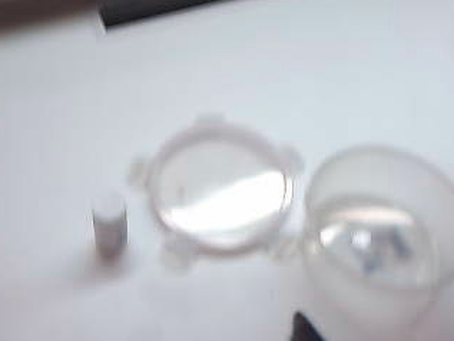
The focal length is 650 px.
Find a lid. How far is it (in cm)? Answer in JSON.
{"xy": [218, 184], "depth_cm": 71.4}
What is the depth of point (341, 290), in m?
0.638
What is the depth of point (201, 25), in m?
0.886
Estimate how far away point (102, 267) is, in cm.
64.4
